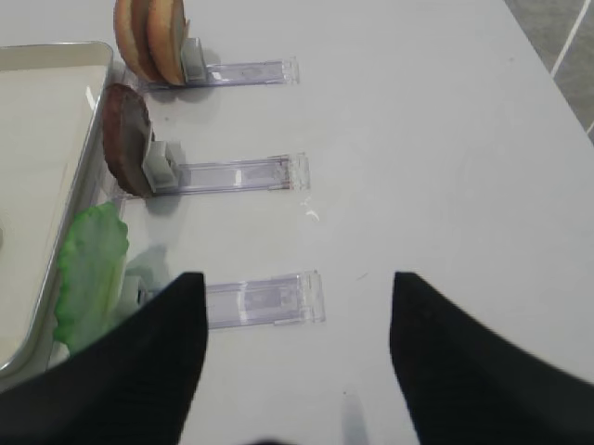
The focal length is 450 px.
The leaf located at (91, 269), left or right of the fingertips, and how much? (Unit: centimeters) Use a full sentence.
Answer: Measured left/right from the fingertips, the leaf located at (91, 269) sits 12.2 cm to the left.
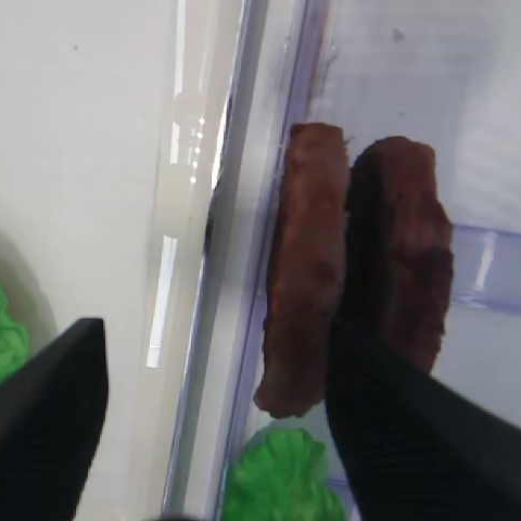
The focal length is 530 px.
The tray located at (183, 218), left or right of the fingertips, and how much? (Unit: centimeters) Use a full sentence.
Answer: Measured left/right from the fingertips, the tray located at (183, 218) sits 1.3 cm to the left.
